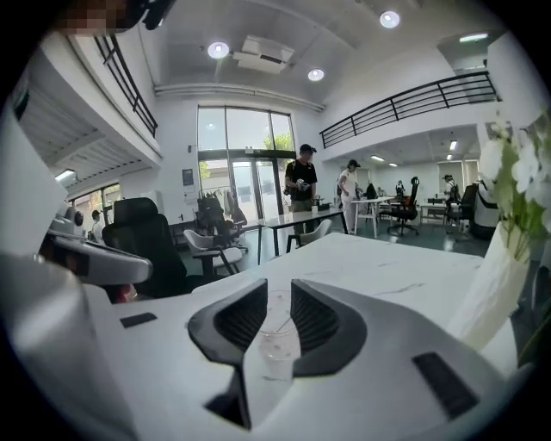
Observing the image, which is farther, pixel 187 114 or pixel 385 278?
pixel 187 114

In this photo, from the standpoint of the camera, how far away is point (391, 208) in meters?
2.569

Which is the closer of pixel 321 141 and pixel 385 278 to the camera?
pixel 385 278

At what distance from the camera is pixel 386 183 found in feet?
17.576

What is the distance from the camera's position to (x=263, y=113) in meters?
4.173

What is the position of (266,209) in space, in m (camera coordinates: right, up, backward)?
(-0.442, 0.297, -4.620)

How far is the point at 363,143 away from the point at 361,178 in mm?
2962

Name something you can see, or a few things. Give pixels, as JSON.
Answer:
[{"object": "cup", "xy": [277, 331]}]

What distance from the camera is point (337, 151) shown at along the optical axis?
434.8cm

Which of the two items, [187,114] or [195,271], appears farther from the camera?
[187,114]

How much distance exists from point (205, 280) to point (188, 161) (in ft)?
11.819

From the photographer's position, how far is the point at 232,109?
3.645 m

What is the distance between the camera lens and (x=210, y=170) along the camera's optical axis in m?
3.582

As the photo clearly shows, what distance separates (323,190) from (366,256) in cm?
511.1

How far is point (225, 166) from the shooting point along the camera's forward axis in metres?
3.803

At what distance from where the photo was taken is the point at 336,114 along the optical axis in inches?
157.69

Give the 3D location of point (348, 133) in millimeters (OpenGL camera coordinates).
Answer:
(2482, 3010, -3842)

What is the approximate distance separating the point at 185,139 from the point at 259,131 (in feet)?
8.255
